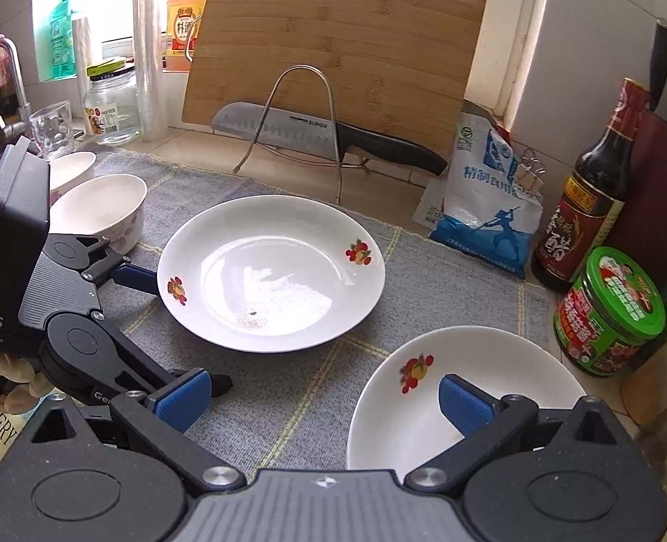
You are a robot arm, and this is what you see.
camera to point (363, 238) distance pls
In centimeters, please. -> 31.6 cm
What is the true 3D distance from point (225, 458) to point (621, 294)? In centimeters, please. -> 33.7 cm
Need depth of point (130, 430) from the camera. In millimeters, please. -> 66 mm
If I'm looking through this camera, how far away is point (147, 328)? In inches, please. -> 9.9 in
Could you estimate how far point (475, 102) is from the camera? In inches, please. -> 18.0 in
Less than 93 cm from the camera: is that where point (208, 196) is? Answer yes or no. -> Yes
